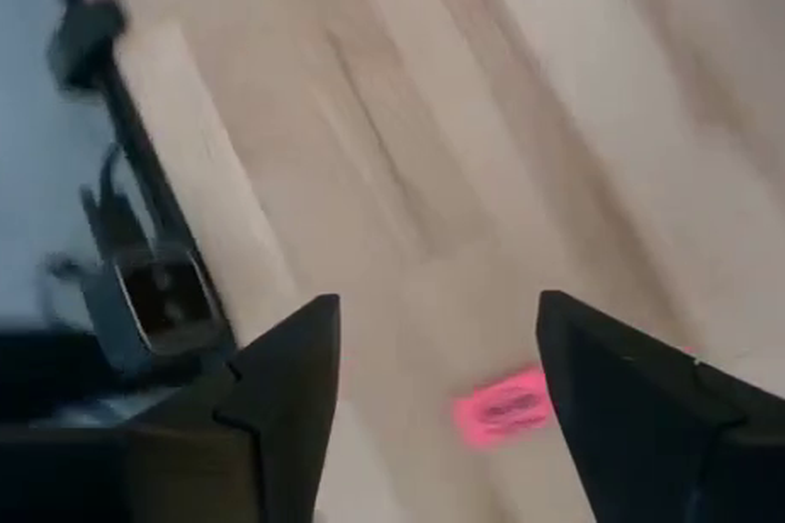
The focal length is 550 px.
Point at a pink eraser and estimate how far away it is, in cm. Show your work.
Pixel: (503, 410)
Edge pixels: (493, 382), (514, 434)
Apparent size = √((514 − 493)² + (434 − 382)²) = 56 px
Physical size ≈ 2.2 cm
Depth = focal length × physical size / apparent size = 550 × 2.2 / 56 = 21.6 cm
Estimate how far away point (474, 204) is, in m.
0.22
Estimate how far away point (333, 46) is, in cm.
24.5
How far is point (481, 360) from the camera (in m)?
0.22
